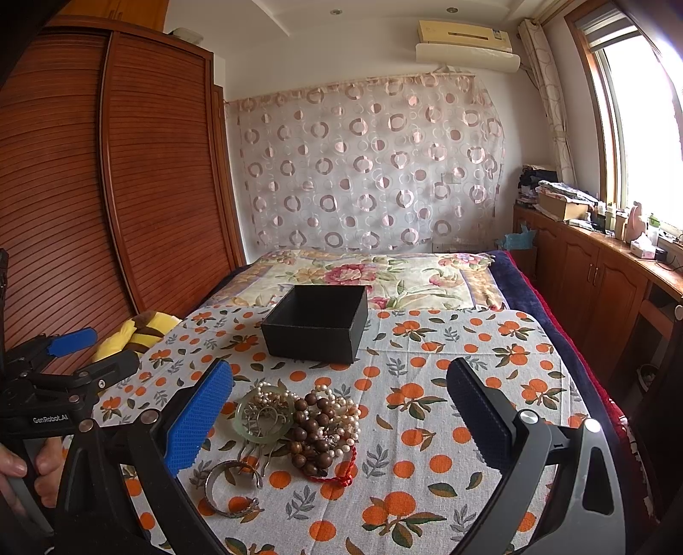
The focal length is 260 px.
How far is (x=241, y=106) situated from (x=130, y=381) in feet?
8.112

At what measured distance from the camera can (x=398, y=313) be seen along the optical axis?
1.435 feet

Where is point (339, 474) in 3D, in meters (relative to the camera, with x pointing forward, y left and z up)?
(0.196, 0.001, -0.170)

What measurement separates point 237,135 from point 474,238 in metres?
2.309

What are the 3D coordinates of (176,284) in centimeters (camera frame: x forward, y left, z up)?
(101.8, 73.1, 1.5)

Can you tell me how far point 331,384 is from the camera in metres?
0.308

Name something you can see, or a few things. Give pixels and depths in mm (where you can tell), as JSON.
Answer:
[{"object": "cuff", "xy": [233, 487], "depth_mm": 181}, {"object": "empty box", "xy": [316, 325]}]

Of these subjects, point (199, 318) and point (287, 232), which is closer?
point (199, 318)

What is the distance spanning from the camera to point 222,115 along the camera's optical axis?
6.149ft

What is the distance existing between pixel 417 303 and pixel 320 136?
65.93 inches

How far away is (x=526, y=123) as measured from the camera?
1472 mm

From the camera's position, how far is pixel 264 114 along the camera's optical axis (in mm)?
1890

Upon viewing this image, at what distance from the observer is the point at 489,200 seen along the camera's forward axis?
1.835 m

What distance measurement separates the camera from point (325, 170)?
203.8cm

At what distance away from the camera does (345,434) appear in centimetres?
23.3

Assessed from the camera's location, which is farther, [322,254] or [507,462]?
[322,254]

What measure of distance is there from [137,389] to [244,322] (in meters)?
0.238

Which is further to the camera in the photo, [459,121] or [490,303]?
[459,121]
